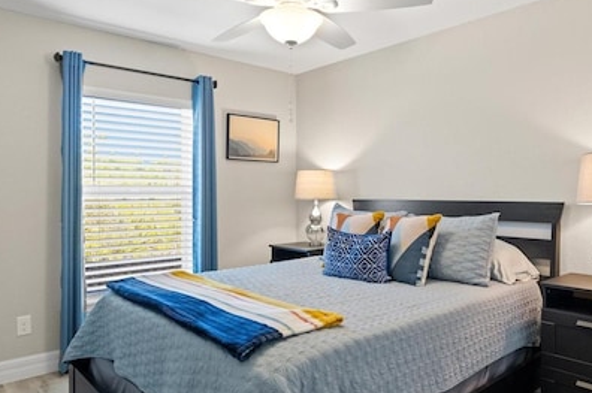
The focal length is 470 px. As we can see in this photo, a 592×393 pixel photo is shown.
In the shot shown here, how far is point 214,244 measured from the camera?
162 inches

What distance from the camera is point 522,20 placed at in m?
3.01

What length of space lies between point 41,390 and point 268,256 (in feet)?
7.16

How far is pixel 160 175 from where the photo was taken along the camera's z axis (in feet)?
13.1

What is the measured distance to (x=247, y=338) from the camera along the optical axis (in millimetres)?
1577

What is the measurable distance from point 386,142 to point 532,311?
1843mm

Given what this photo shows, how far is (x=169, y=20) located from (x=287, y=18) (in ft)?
4.97

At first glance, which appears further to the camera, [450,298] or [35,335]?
[35,335]

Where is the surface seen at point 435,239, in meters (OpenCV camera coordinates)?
(0.85, 0.26, 2.78)

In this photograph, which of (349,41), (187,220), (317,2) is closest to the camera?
(317,2)

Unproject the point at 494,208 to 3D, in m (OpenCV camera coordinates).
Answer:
(1.37, 0.08, 3.13)

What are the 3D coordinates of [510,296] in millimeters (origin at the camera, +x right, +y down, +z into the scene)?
(1174, 548, 2472)

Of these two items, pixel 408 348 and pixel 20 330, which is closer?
pixel 408 348

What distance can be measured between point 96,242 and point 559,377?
3241mm

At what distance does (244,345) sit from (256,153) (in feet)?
10.4

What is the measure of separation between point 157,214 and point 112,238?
0.41m

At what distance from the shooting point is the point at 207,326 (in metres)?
1.73

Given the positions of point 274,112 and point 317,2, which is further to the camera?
point 274,112

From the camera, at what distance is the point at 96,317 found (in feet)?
8.06

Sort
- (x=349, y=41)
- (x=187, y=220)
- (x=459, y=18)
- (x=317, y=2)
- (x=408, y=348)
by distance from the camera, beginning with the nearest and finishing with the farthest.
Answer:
(x=408, y=348) < (x=317, y=2) < (x=349, y=41) < (x=459, y=18) < (x=187, y=220)

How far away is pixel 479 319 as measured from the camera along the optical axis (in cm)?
221

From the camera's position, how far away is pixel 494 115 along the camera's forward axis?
3.18 m

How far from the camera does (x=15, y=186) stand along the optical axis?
131 inches
